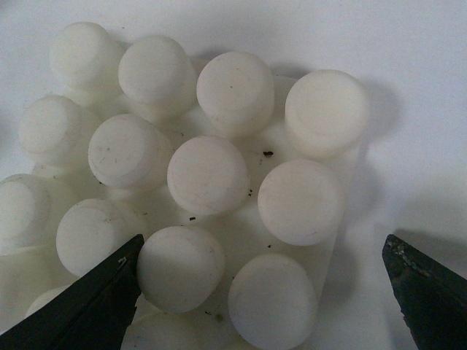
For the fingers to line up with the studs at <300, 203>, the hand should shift 1.2 centimetres to the right.
